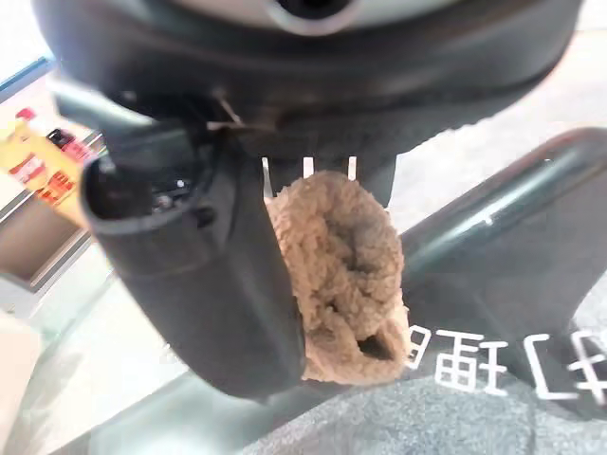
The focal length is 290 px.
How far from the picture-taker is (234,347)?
2.58 inches

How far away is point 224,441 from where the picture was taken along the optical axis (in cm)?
18.1

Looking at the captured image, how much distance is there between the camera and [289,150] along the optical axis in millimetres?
69

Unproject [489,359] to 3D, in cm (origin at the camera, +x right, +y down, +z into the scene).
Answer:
(7.9, 5.3, 12.1)

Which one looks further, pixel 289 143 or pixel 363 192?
pixel 363 192

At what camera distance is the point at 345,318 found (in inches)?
3.42

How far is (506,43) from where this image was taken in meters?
0.042

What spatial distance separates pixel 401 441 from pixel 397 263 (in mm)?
101

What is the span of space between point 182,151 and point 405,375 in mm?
139

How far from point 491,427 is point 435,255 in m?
0.086

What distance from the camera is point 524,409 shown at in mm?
107

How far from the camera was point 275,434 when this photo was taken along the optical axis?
170 mm

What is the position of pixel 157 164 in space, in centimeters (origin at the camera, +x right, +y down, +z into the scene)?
(-2.7, -1.3, 5.3)

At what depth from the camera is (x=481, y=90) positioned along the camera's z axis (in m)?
0.049

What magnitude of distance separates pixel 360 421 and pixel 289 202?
129mm

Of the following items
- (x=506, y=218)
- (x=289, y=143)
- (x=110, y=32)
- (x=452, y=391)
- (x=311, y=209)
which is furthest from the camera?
(x=506, y=218)

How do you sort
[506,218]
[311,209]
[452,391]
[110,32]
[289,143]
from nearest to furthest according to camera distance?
[110,32] < [289,143] < [311,209] < [452,391] < [506,218]

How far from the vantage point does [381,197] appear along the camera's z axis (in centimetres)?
10.8

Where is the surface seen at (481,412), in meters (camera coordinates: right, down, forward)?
(0.072, 0.072, 0.115)

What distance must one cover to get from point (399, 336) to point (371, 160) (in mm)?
59

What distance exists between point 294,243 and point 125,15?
0.060 metres

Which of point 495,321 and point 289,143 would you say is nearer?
point 289,143

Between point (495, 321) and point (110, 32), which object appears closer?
point (110, 32)
